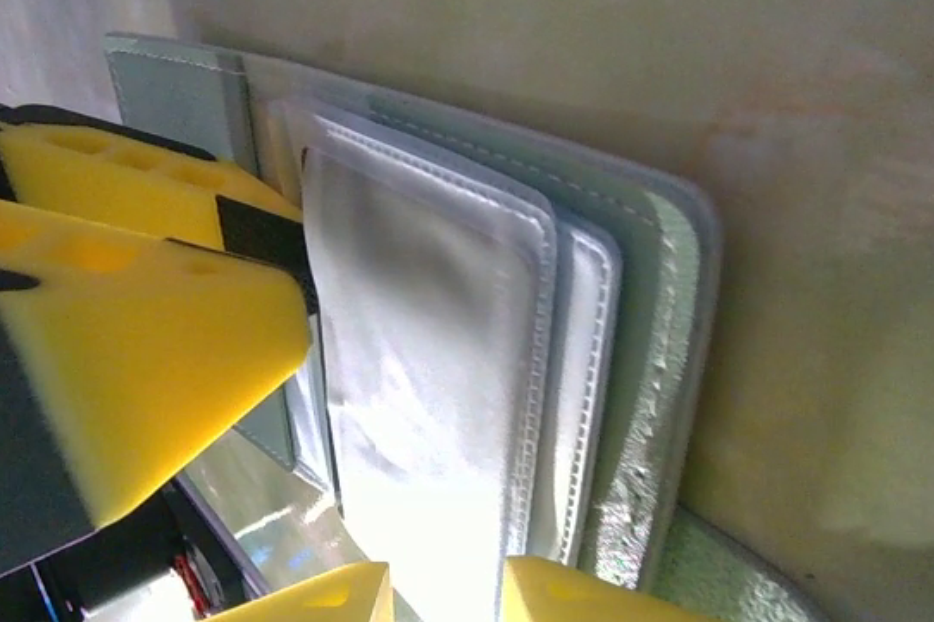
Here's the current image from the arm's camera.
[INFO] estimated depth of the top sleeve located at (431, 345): 99 millimeters
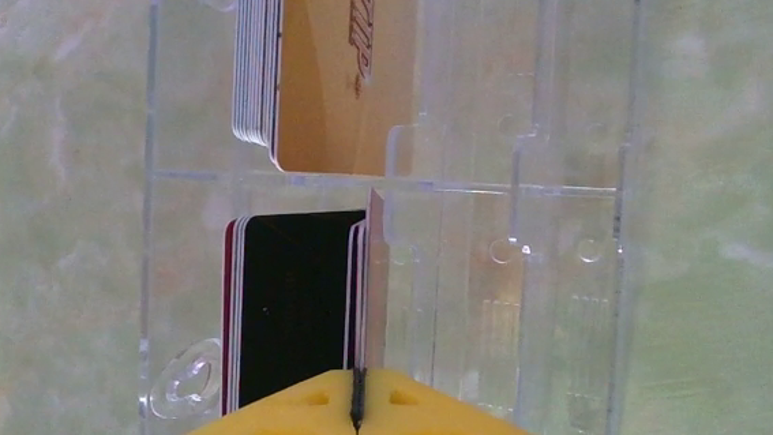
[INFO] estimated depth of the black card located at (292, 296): 117 millimeters
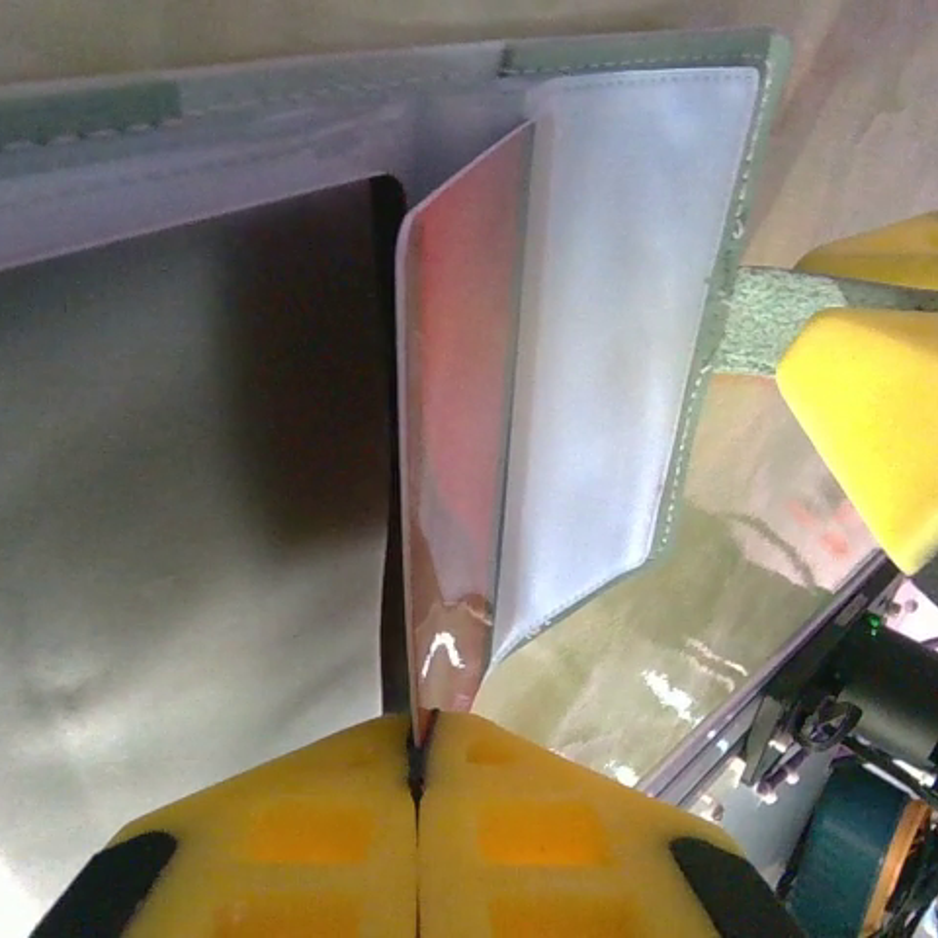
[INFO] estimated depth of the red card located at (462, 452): 102 millimeters
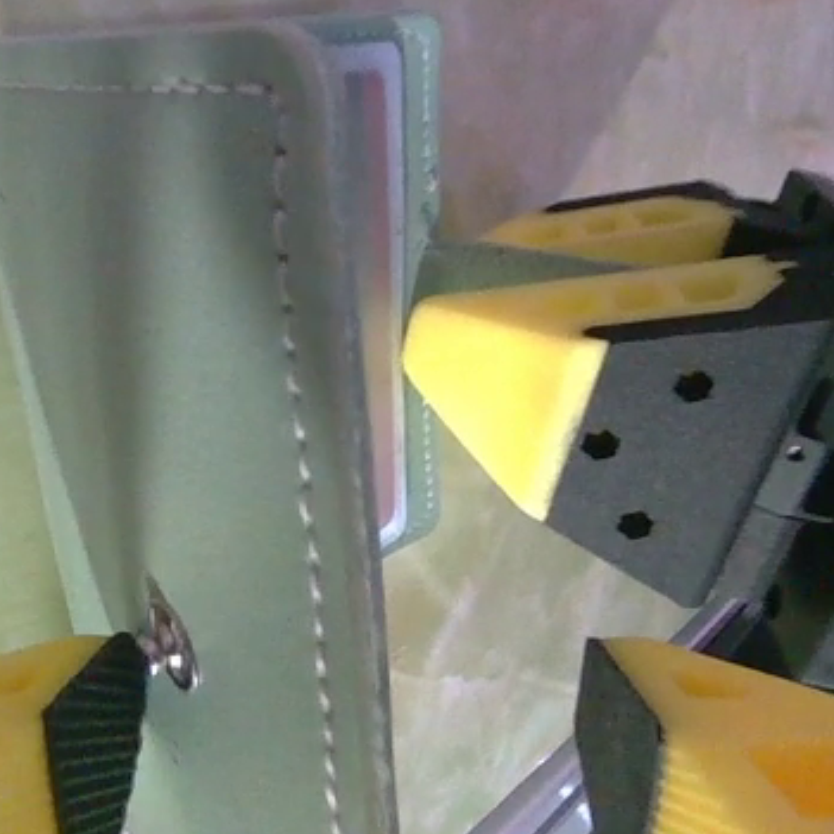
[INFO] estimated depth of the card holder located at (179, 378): 91 millimeters
